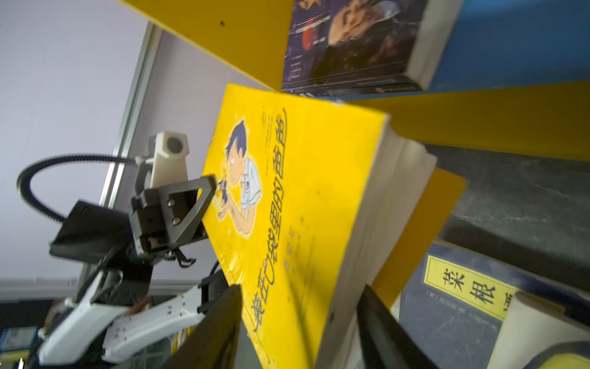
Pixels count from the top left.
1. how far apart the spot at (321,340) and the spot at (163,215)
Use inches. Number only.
9.1
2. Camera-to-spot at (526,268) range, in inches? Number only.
7.5
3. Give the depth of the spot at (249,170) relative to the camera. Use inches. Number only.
6.0
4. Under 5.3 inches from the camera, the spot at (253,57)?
no
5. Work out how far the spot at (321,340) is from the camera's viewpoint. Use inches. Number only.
3.1
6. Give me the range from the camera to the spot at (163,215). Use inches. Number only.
9.4
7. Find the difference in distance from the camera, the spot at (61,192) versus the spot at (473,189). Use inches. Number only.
11.5
